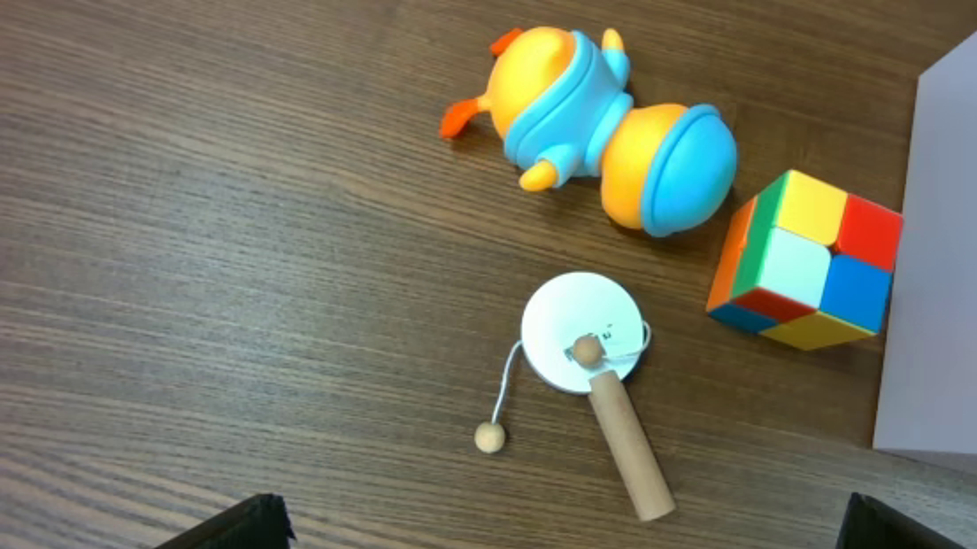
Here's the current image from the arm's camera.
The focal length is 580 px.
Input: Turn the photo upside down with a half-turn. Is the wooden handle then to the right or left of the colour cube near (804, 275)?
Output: right
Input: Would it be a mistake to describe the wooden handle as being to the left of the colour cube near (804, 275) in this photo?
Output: no
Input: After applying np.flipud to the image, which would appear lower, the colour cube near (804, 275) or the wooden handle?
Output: the colour cube
